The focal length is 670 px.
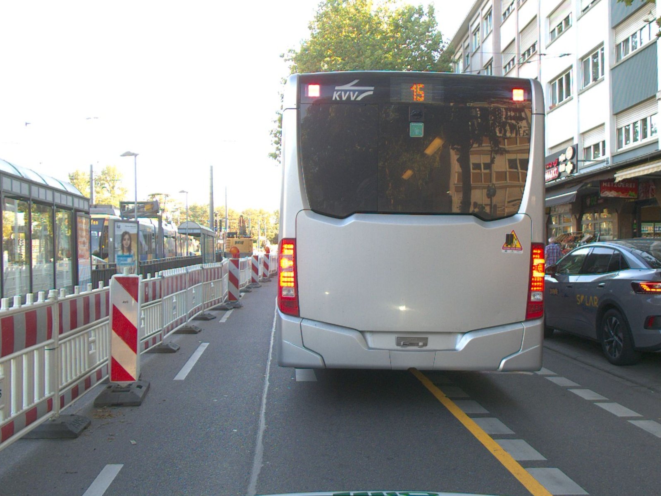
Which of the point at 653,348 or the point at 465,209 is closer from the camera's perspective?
the point at 465,209

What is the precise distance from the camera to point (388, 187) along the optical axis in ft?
19.9

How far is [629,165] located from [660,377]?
439 inches

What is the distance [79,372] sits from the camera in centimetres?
610

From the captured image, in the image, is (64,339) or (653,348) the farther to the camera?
(653,348)

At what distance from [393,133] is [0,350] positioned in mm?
3564

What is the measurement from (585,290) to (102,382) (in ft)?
22.2

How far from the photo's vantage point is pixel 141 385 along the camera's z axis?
22.2 feet

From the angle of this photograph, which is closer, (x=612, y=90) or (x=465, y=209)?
(x=465, y=209)

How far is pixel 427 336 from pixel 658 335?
3766mm

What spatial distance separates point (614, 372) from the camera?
847 cm

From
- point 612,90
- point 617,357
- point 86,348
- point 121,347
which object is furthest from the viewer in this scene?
point 612,90

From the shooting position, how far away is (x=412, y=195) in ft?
19.9

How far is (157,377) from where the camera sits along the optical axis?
7816 millimetres

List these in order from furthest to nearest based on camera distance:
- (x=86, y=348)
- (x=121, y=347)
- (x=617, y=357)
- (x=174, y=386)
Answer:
(x=617, y=357) → (x=174, y=386) → (x=121, y=347) → (x=86, y=348)

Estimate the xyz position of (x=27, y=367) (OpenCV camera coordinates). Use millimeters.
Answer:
(-2187, 818, 4882)

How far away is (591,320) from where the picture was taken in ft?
31.4

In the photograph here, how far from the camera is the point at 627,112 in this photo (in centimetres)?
2164

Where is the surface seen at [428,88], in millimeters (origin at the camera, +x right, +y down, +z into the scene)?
(900, -1399, 6101)

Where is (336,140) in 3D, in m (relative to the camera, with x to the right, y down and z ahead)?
(0.06, -0.94, 6.07)

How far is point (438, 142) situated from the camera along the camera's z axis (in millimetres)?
5982

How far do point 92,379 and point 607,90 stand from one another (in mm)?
21085

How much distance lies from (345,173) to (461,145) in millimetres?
1099
